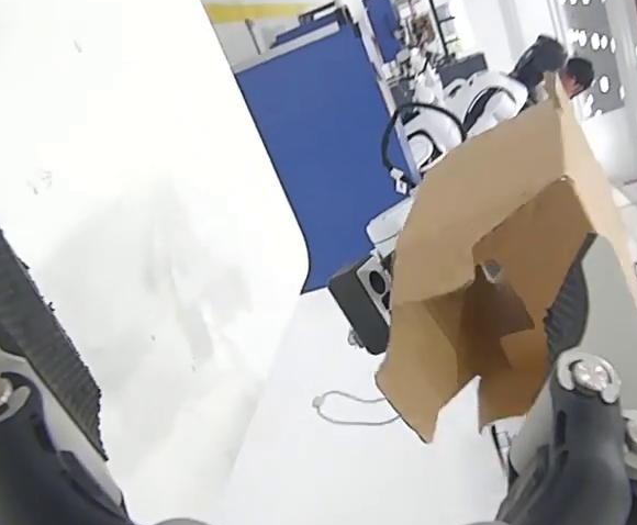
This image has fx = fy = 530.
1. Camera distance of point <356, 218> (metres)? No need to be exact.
1.34 metres
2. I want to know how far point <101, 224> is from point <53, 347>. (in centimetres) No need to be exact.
32 centimetres
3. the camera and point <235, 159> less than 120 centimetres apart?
yes
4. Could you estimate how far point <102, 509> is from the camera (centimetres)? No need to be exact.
7 centimetres
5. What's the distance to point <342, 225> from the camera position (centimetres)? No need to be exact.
136 centimetres
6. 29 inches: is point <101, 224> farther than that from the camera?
no
